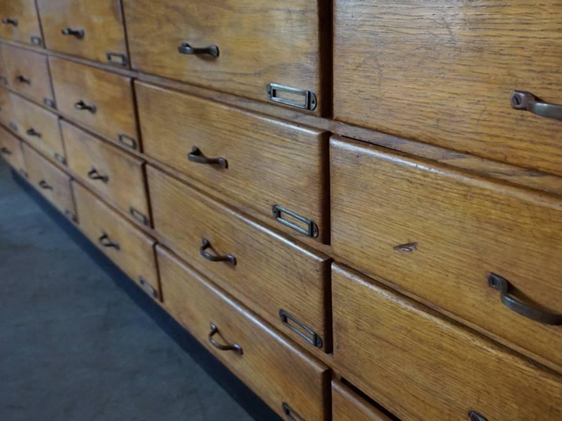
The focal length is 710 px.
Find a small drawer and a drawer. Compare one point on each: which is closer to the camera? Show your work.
Small drawer: at (250, 349), depth ≈ 99.1 cm
Drawer: at (235, 37), depth ≈ 83.2 cm
Depths: 83.2 < 99.1
Answer: drawer
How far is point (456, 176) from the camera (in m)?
0.644
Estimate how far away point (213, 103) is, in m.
0.907
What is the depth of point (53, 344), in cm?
130.0
